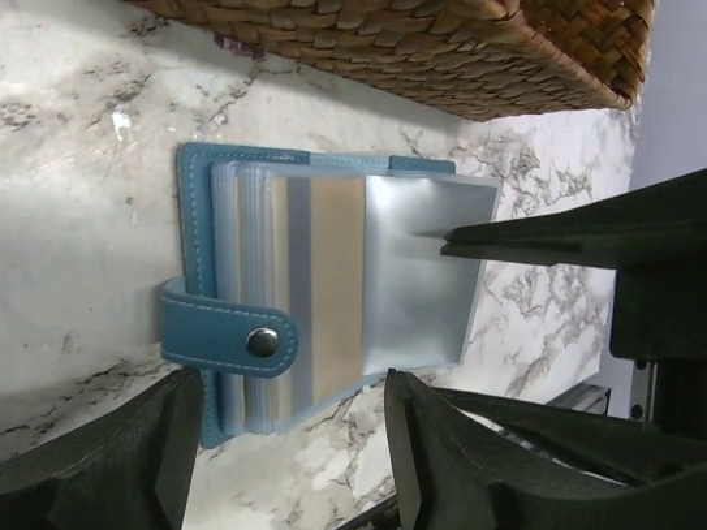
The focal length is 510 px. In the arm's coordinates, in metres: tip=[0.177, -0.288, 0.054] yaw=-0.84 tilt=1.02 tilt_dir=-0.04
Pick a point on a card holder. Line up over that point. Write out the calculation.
Card holder: at (208, 331)
Where the gripper would land: (275, 378)
Gap right in the picture ~ -0.013 m
Gap up in the picture ~ 0.014 m
Picture right, in the arm's axes = (cos(yaw), sin(yaw)) = (cos(-0.84), sin(-0.84)) = (0.667, -0.745)
Picture up, in the arm's axes = (-sin(yaw), cos(yaw)) = (0.745, 0.667)
Move = gap right * picture right + gap up * picture up = -0.013 * (0.667, -0.745) + 0.014 * (0.745, 0.667) = (0.002, 0.019) m
Goal = tip + move = (0.177, -0.288) + (0.002, 0.019) = (0.179, -0.269) m
Length of the move = sqrt(0.002**2 + 0.019**2) = 0.019 m
Already lined up (within 0.02 m)? 0.019 < 0.02, so yes
